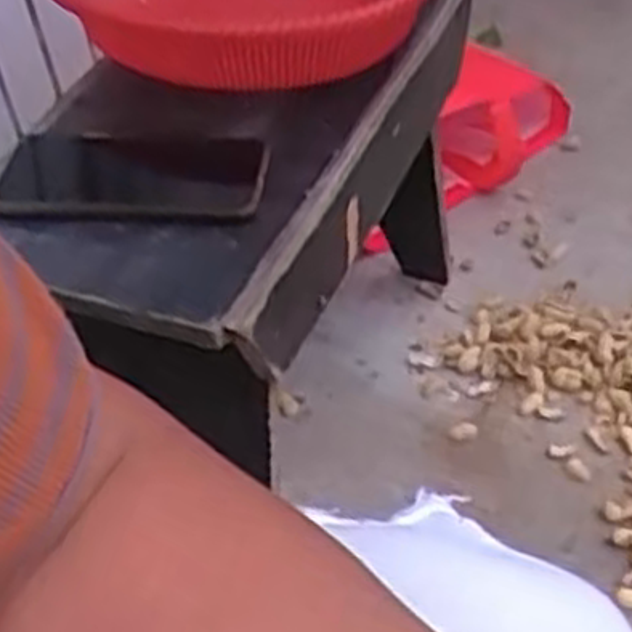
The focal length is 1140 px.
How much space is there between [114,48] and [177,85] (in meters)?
0.060

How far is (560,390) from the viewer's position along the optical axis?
1012mm

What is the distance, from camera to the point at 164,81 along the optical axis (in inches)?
33.15

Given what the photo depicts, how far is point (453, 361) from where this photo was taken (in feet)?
3.448

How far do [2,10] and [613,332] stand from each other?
2.151ft

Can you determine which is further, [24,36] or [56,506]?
[24,36]

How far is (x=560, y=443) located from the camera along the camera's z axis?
3.162 ft

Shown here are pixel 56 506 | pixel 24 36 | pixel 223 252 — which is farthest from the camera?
pixel 24 36

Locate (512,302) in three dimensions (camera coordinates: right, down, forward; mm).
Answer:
(183, -12, 1075)

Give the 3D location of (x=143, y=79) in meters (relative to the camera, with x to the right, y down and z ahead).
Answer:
(-0.127, -0.173, 0.846)

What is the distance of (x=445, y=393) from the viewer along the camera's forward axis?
103.2cm

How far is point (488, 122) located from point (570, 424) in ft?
1.360

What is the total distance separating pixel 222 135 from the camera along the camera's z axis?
2.629 feet

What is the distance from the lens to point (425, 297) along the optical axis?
112.7 centimetres

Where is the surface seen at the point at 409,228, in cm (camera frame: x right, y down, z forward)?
(9.1, -8.4, 112.1)

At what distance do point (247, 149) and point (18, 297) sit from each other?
524 millimetres

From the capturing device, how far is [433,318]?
111.7 cm

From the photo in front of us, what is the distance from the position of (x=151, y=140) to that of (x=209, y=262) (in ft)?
0.628

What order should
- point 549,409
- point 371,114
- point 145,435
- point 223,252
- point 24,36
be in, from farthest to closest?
point 24,36
point 549,409
point 371,114
point 223,252
point 145,435

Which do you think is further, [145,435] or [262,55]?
[262,55]

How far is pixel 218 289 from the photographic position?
2.130ft

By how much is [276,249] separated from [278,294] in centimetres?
2.6

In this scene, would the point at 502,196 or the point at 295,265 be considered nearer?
the point at 295,265
